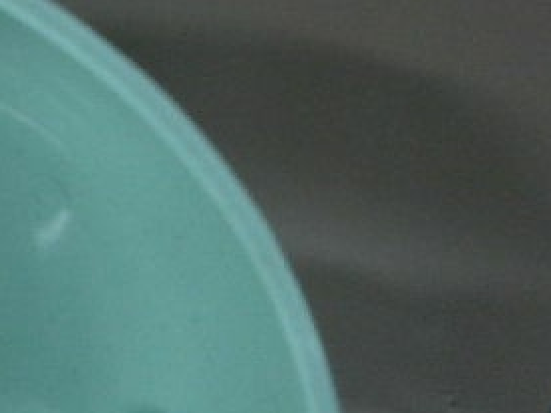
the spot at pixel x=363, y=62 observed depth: 165 mm
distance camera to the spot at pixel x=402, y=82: 167 mm
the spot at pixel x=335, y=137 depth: 169 mm
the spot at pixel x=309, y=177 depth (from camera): 170 mm
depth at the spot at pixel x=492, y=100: 169 mm
